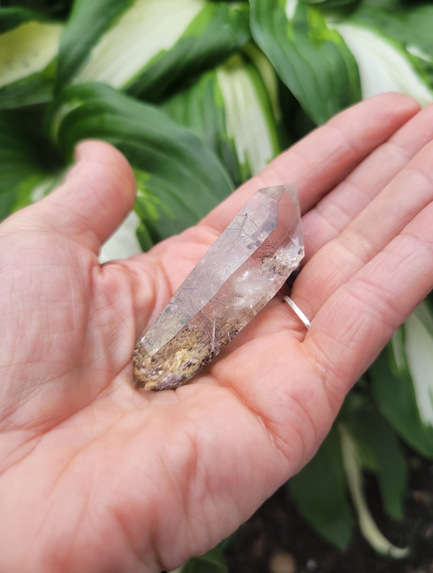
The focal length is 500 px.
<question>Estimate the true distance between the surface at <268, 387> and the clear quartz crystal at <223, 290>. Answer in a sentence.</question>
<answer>The direct distance between the surface at <268, 387> and the clear quartz crystal at <223, 290> works out to 32 mm.</answer>
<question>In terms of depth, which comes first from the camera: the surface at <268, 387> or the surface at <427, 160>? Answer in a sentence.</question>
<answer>When the surface at <268, 387> and the surface at <427, 160> are compared by distance to the camera, the closer is the surface at <268, 387>.</answer>
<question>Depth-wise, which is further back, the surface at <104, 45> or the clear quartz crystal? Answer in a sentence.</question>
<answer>Of the surface at <104, 45> and the clear quartz crystal, the camera is farther from the surface at <104, 45>.</answer>
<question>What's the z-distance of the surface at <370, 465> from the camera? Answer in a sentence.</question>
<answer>Judging by eye, the surface at <370, 465> is 197 mm from the camera.</answer>
